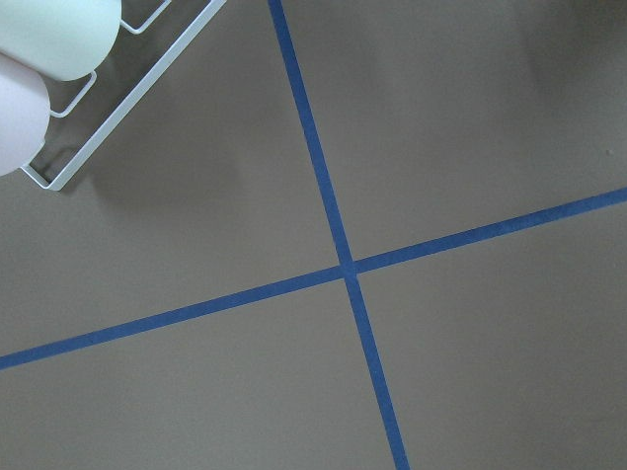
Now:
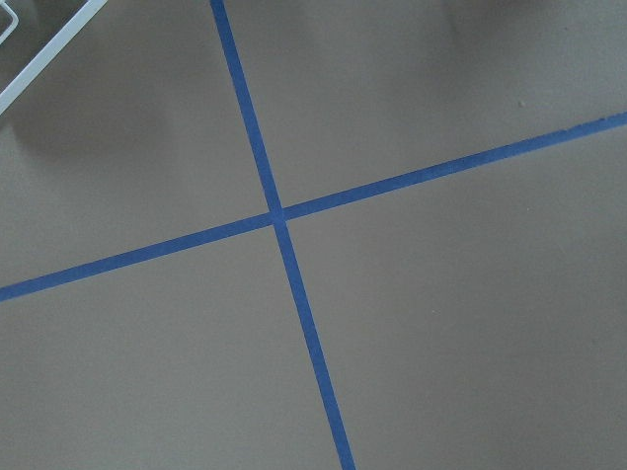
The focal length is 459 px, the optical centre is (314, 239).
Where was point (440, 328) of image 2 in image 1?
[517, 387]
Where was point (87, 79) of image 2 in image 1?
[162, 132]
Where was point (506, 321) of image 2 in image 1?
[587, 382]
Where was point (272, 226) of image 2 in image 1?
[342, 279]
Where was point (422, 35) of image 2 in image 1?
[501, 80]
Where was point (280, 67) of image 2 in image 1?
[352, 118]
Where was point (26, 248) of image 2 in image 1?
[105, 297]
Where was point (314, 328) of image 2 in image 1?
[385, 383]
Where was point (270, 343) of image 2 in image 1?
[339, 396]
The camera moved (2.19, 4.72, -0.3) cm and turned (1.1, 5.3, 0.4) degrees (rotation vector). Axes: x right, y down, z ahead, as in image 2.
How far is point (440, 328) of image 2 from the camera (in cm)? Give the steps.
In image 1: (517, 387)
Lens distortion: small
Corrected for the turn = (517, 387) rotated by (-1.1, -5.3, -0.4) degrees = (470, 390)
Disparity in y = 390 - 328 = 62 px
Pixels from centre = 390 - 239 = 151 px
Depth = (focal length × move down - pixels from centre × move ahead) / disparity = (459 × 4.72 - 151 × (-0.3)) / 62 = (2166.48 - (-45.3)) / 62 = 2211.78 / 62 = 35.7 cm
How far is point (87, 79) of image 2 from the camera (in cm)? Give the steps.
In image 1: (162, 132)
Lens distortion: small
Corrected for the turn = (162, 132) rotated by (-1.1, -5.3, -0.4) degrees = (113, 139)
Disparity in y = 139 - 79 = 60 px
Pixels from centre = 139 - 239 = -100 px
Depth = (focal length × move down - pixels from centre × move ahead) / disparity = (459 × 4.72 - (-100) × (-0.3)) / 60 = (2166.48 - 30) / 60 = 2136.48 / 60 = 35.6 cm
